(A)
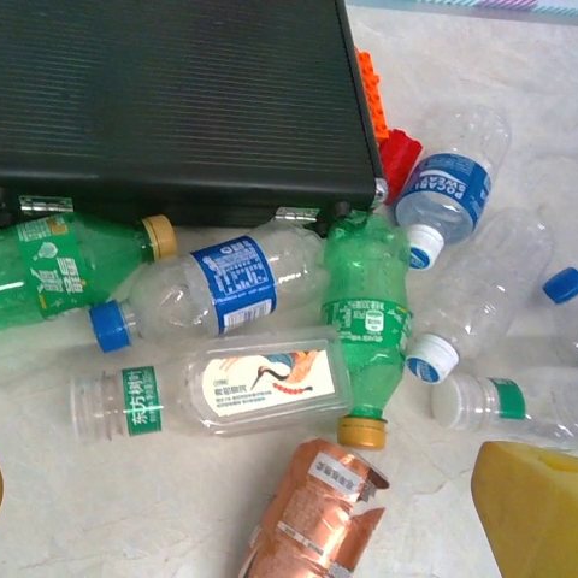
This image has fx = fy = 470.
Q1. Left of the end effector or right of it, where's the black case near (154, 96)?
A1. For the black case near (154, 96), it's left.

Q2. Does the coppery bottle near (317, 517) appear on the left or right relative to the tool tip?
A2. I'm going with right.

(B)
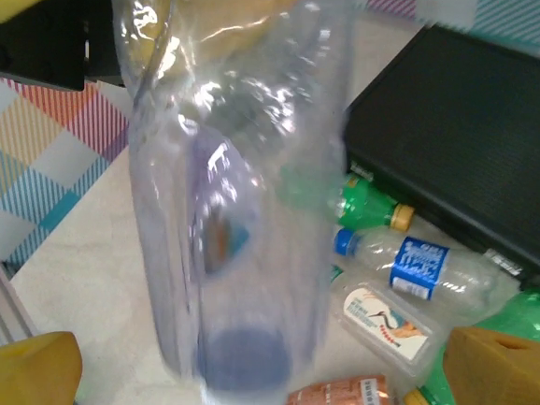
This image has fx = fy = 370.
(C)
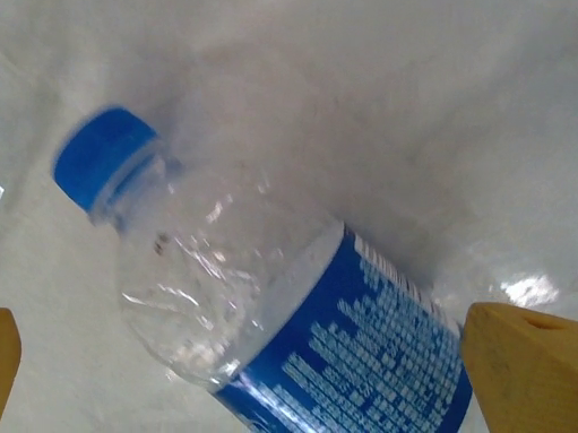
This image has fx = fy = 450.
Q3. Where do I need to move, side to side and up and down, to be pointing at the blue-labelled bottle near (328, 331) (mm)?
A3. Just 19mm to the right and 2mm down.

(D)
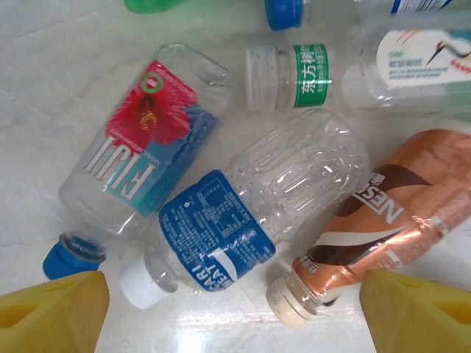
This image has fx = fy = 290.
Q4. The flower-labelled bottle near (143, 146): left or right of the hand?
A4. Hmm, left.

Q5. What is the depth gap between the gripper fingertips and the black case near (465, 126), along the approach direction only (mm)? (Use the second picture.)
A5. Looks like 317mm.

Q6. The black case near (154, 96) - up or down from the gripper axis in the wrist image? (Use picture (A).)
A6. Up from the camera's view.

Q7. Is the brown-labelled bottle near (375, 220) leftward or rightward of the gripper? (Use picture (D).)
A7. Right, I think.

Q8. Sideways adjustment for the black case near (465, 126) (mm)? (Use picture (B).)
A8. Should be 219mm to the right.

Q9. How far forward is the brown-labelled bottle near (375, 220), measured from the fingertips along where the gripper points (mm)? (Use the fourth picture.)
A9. The brown-labelled bottle near (375, 220): 71mm.

